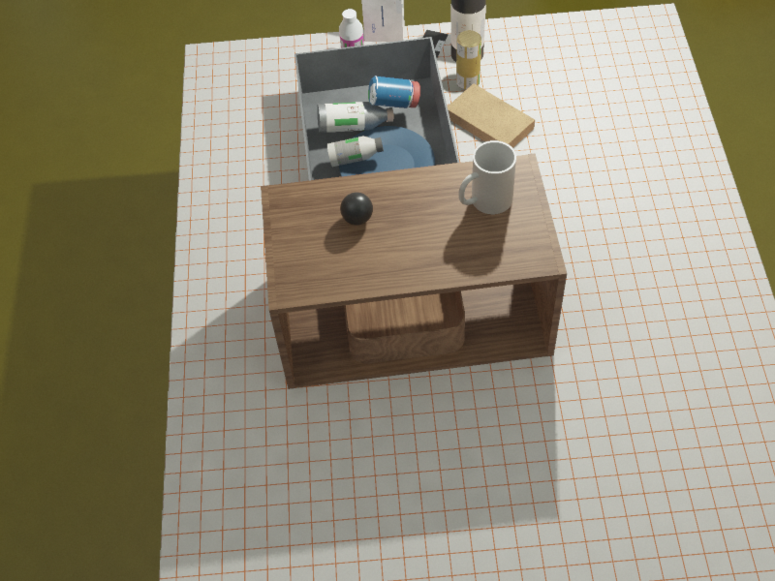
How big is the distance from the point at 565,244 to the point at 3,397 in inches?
58.19

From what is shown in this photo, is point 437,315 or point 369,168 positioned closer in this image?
point 437,315

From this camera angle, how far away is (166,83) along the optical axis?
3307 mm

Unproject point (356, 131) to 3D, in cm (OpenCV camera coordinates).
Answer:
(-6.9, -34.8, 233.8)

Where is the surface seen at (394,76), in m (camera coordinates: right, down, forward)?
(0.016, -0.481, 2.403)

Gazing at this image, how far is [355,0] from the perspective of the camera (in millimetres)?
3488

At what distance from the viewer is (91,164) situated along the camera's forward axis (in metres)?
3.131

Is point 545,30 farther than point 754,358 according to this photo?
Yes

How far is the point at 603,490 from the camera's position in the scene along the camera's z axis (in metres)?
1.841

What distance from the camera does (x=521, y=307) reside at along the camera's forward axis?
80.57 inches

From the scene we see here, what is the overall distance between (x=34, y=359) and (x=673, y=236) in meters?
1.628

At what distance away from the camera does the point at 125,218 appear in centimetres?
300.9

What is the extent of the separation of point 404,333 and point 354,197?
32.5cm

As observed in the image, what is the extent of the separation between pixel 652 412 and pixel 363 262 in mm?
591

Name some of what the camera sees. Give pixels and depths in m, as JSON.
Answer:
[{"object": "can", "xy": [468, 59], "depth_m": 2.319}, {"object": "mug", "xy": [489, 184], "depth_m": 1.795}]

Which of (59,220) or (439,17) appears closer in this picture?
(59,220)

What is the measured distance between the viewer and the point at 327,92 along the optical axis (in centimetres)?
240.9

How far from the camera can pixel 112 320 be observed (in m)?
2.815
